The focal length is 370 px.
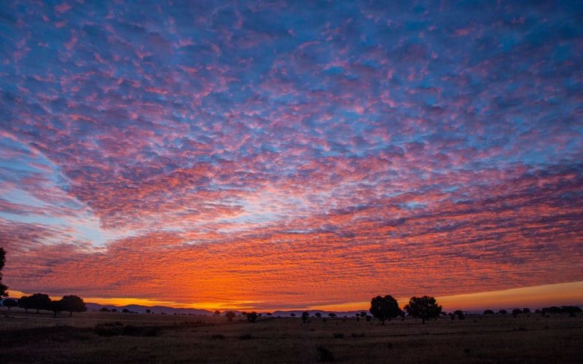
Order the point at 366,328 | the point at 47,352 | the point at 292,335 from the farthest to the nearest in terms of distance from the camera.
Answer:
1. the point at 366,328
2. the point at 292,335
3. the point at 47,352

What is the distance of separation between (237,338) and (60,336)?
69.3 feet

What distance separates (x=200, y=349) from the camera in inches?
1446

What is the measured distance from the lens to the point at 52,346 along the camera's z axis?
37.5 m

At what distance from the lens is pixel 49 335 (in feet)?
145

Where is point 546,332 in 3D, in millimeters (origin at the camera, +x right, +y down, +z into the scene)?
(32349, 19113, 47531)

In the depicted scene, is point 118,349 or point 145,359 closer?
point 145,359

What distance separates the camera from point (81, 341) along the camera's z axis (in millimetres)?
42344

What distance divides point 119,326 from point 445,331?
203ft

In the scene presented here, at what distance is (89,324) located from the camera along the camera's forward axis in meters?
79.8

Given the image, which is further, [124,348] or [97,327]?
[97,327]

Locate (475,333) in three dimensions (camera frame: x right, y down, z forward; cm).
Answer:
(2588, 2126, 5262)

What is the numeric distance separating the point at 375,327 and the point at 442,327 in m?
14.0

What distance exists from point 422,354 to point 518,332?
30.6 m

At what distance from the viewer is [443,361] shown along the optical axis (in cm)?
2470

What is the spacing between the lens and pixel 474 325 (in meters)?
76.0

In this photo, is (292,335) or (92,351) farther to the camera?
(292,335)

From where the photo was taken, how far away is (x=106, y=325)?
7300 centimetres

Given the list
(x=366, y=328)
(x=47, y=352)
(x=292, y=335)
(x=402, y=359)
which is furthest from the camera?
(x=366, y=328)

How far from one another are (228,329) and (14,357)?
4850 cm

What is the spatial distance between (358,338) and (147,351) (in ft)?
89.0

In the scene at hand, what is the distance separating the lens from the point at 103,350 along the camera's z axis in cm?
3472

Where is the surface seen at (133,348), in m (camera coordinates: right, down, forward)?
(-15.39, 16.24, 36.50)
